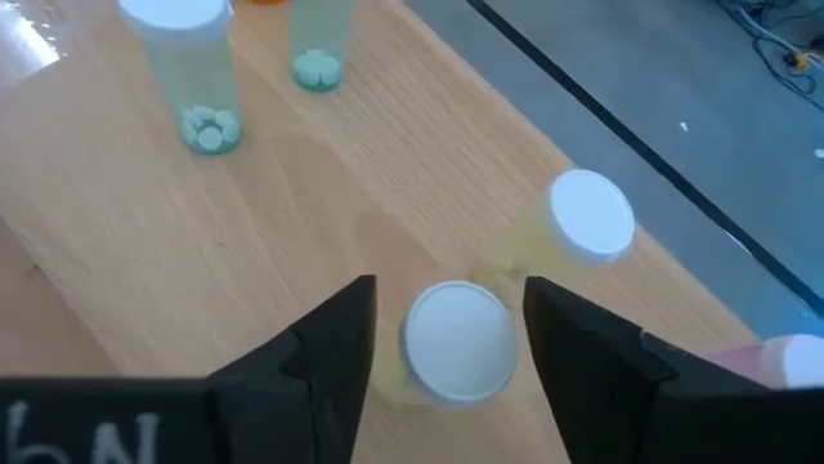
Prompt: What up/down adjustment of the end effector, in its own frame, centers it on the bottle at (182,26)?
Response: 2.6 inches up.

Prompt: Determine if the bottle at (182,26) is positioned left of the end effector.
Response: Yes.

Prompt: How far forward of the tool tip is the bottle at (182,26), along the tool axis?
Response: 0.9 inches.

